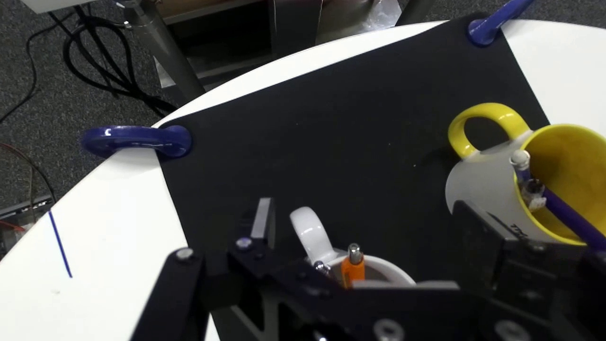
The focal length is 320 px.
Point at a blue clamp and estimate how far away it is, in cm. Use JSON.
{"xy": [108, 139], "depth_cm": 27.6}
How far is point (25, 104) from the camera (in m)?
1.04
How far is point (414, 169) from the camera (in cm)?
31.1
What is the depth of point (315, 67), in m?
0.33
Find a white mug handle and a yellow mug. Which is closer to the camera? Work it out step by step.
White mug handle: pixel (306, 221), depth: about 21.8 cm
Yellow mug: pixel (565, 147), depth: about 24.4 cm
Depths: 21.8 < 24.4
Closer to the camera: white mug handle
